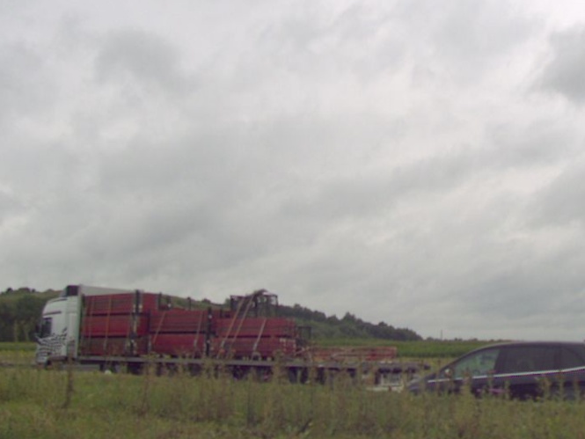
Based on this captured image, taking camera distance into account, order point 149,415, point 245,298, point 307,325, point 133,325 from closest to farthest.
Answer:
1. point 149,415
2. point 307,325
3. point 245,298
4. point 133,325

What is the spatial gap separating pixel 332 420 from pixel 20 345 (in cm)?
374

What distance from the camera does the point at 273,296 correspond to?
83.1 ft

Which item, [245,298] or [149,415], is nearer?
[149,415]

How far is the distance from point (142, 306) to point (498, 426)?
80.0 feet

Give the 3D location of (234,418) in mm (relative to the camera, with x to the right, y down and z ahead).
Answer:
(-417, 1410, 6351)

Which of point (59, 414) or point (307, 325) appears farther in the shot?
point (307, 325)

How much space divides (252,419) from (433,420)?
1436 millimetres

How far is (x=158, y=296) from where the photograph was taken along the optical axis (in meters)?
28.5

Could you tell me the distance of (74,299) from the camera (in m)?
31.6

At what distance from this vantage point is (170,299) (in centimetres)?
2882

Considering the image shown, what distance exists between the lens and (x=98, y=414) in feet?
22.9

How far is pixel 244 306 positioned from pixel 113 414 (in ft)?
63.4

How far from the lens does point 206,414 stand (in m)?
6.58

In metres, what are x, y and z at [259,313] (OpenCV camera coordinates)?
(-0.91, 2.69, 25.63)

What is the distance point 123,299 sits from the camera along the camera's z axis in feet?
96.1

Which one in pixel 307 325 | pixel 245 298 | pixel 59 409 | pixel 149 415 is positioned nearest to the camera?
pixel 149 415

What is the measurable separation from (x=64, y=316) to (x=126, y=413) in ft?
85.4

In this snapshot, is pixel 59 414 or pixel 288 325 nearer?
pixel 59 414

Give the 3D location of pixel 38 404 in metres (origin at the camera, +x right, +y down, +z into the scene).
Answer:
(-2.16, 1.55, 7.64)

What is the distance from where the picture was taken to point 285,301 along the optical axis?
25.8 m

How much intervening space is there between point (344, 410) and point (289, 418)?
474 millimetres

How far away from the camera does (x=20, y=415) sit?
697 centimetres
